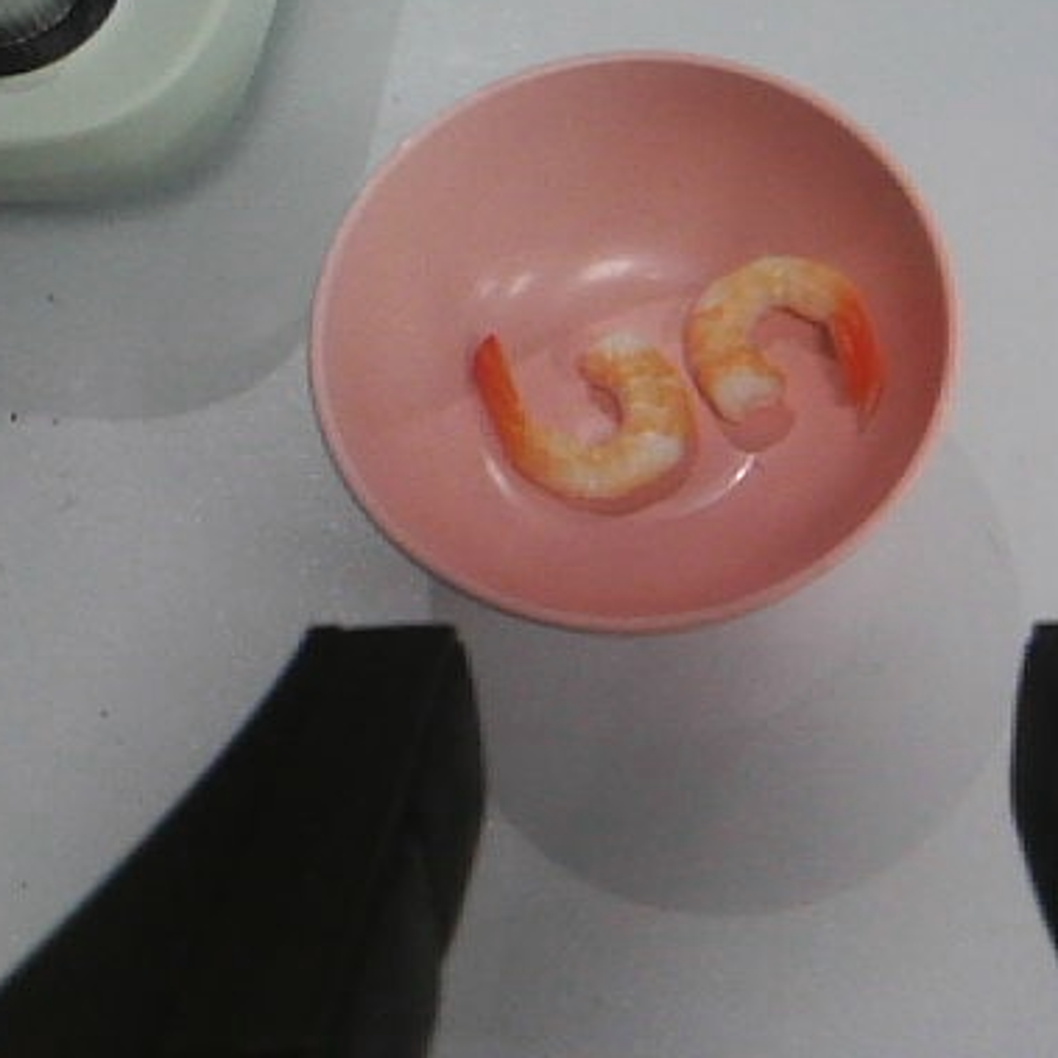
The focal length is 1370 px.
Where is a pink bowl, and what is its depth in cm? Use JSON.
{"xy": [584, 194], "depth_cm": 33.0}
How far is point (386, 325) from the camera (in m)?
0.30
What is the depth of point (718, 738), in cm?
30.5
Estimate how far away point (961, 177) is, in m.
0.37
